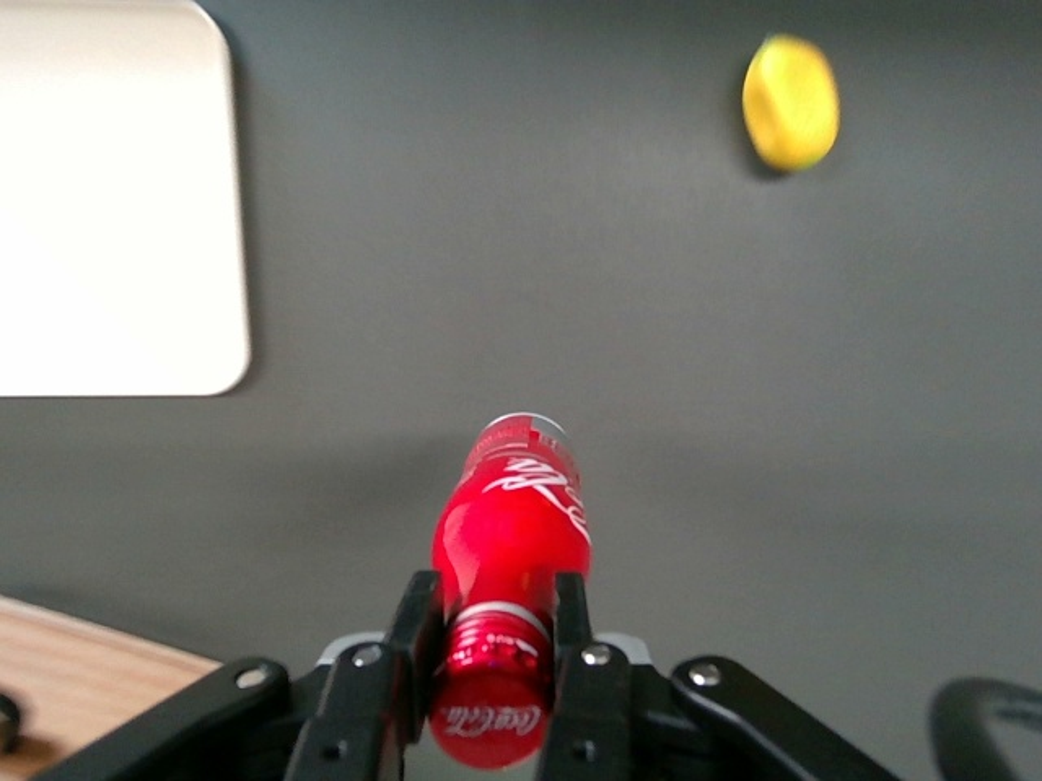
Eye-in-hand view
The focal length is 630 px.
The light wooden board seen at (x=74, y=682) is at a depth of 417 millimetres.
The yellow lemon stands 45 millimetres high.
